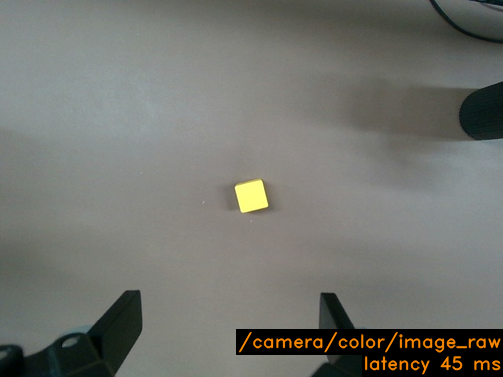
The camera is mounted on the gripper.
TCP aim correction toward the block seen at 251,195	Right: 1.2 centimetres; up: 0.5 centimetres
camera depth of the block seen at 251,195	53.8 centimetres
